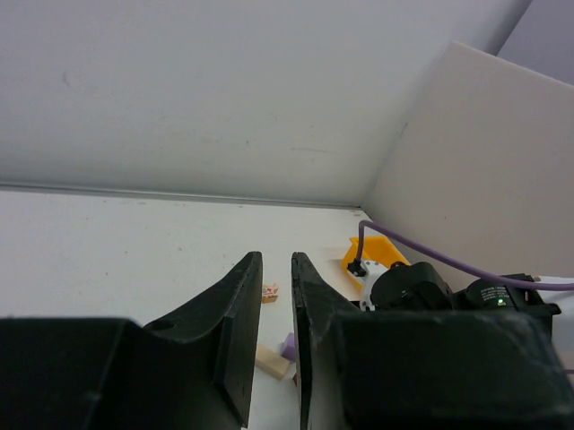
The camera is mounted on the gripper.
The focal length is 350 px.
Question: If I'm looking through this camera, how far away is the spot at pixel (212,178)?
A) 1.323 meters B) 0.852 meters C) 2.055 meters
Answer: B) 0.852 meters

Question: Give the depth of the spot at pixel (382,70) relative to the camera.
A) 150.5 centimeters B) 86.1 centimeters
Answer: B) 86.1 centimeters

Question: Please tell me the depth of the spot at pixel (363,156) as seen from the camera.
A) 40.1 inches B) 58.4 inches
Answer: A) 40.1 inches

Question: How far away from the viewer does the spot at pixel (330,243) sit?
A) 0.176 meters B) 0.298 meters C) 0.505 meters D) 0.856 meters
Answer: D) 0.856 meters

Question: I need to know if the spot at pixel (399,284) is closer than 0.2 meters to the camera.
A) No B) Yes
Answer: A) No

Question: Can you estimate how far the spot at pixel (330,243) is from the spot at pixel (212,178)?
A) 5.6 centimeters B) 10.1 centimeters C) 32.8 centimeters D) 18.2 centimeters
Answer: C) 32.8 centimeters

